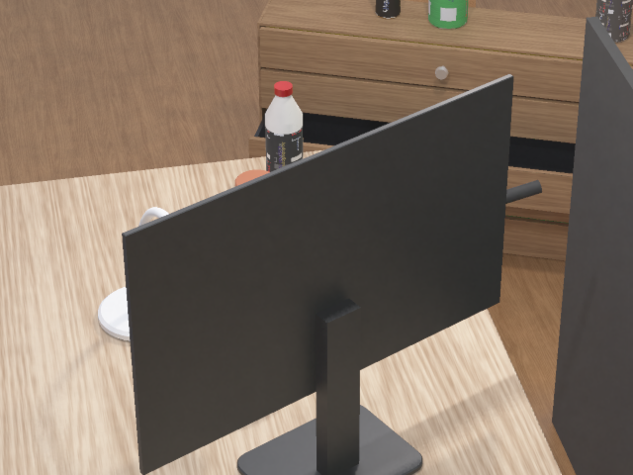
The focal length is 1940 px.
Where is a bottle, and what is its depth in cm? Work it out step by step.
Pixel: (283, 129)
Edge pixels: (265, 126), (302, 126)
Apparent size = 302 − 265 = 37 px
Actual size ≈ 6.0 cm
Depth = focal length × actual size ÷ apparent size = 1940 × 6.0 ÷ 37 = 314.6 cm
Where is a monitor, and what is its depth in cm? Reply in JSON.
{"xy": [316, 288], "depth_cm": 248.3}
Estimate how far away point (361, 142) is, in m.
2.407
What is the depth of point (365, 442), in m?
2.704
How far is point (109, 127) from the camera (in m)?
4.741
